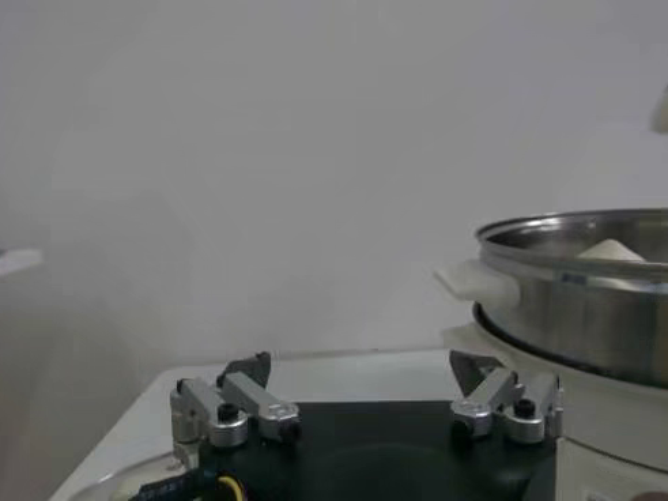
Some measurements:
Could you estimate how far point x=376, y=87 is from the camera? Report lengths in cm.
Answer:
63.9 cm.
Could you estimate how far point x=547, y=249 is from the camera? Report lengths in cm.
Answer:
47.7 cm.
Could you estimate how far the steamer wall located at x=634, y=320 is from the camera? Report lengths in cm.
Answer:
25.5 cm.
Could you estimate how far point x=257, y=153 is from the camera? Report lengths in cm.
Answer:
65.8 cm.
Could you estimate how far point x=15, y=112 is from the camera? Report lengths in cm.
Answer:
65.0 cm.
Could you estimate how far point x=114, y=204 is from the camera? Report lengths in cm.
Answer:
67.4 cm.
